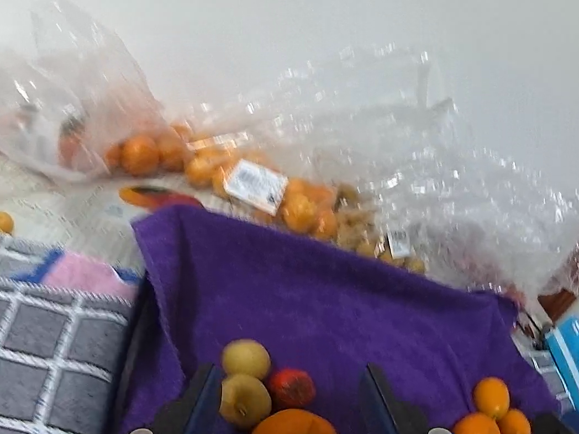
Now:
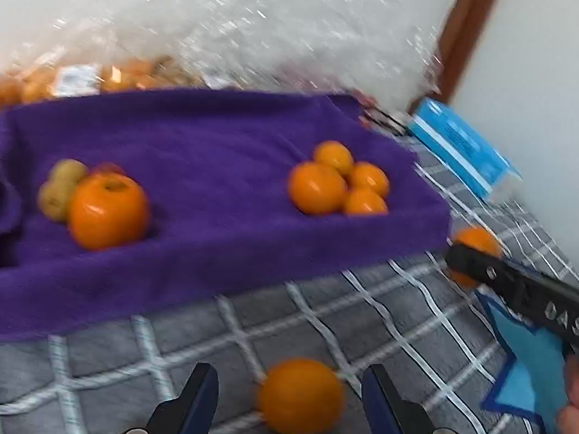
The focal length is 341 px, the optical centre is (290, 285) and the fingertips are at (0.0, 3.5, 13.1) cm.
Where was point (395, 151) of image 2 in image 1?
[543, 396]
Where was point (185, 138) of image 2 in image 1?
[363, 324]
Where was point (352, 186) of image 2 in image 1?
out of view
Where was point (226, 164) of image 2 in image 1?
[400, 379]
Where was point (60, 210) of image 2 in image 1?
[239, 418]
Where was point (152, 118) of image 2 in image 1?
[332, 281]
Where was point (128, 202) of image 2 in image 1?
out of view
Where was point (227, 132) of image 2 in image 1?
[403, 326]
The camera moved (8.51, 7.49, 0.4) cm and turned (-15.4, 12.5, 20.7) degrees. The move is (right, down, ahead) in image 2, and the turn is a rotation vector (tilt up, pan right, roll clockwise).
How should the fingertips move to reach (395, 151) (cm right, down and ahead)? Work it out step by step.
Same point in image 1: (543, 396)
Lens distortion: too large to triangulate
Depth ≈ 27.6 cm
Right of the camera ≈ 9.3 cm
Down from the camera ≈ -11.9 cm
Offset = (right, down, depth) − fingertips = (9.3, -11.9, 27.6) − (0.0, 3.5, 13.1) = (9.3, -15.4, 14.5) cm
Between the fingers? no
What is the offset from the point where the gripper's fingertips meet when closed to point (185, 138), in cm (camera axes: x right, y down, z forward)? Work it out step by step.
Same point in image 1: (363, 324)
Lens distortion: too large to triangulate
Depth ≈ 26.3 cm
Right of the camera ≈ -9.0 cm
Down from the camera ≈ -12.7 cm
Offset = (right, down, depth) − fingertips = (-9.0, -12.7, 26.3) − (0.0, 3.5, 13.1) = (-9.0, -16.2, 13.2) cm
Between the fingers? no
